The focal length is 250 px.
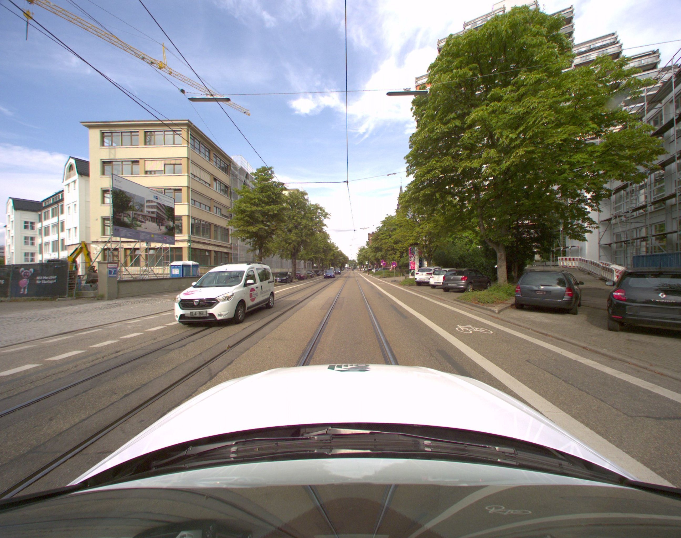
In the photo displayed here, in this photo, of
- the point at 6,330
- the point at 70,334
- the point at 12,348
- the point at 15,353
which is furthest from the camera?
the point at 6,330

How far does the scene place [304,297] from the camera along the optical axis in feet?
45.3

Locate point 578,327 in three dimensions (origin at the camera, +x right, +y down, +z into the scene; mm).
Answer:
(5893, 1502, 6426)

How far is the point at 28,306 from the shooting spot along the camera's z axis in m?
11.4

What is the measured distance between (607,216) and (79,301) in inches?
1474

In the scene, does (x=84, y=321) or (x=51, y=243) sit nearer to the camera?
(x=84, y=321)

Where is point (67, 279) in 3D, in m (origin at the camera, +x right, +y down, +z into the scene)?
(-14.59, 0.61, 13.40)

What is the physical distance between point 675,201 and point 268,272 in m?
23.4

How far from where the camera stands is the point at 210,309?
7.41m

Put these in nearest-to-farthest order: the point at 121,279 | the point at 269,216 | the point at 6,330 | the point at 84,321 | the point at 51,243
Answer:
the point at 6,330
the point at 84,321
the point at 121,279
the point at 269,216
the point at 51,243

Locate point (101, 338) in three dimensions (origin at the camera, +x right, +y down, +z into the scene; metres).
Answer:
(-5.76, 1.65, 6.01)

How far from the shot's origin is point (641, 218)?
1806 centimetres

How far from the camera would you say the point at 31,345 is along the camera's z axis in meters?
5.74

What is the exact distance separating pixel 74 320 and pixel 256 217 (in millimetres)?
14590

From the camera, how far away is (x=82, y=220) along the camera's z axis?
4159 cm

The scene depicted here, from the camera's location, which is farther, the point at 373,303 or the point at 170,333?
the point at 373,303

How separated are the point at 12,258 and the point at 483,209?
106311 millimetres

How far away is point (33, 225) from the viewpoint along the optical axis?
66029mm

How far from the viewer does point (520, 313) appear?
8.44 m

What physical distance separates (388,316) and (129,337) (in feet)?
22.2

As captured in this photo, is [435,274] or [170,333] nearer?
[170,333]

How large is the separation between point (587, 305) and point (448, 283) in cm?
634

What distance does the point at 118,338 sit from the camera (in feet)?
19.6
